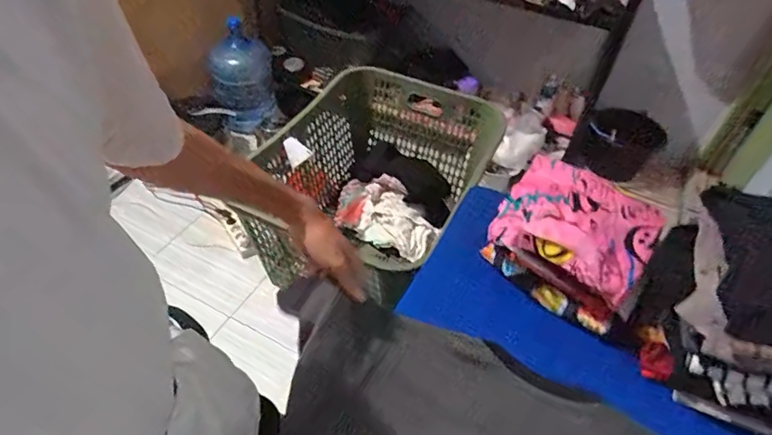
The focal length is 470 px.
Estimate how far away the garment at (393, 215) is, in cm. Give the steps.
Endpoints: (343, 186), (432, 245)
Physical span ≈ 26.3 cm
Span in the image = √((432 - 343)² + (245 - 186)²) = 107 px
Distance = focal length × physical span / span in the image = 470 × 26.3 / 107 = 115.5 cm
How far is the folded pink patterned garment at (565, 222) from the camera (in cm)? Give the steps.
Endpoints: (508, 191), (645, 265)
Physical span ≈ 21.7 cm
Span in the image = √((645 - 508)² + (265 - 191)²) = 156 px
Distance = focal length × physical span / span in the image = 470 × 21.7 / 156 = 65.4 cm
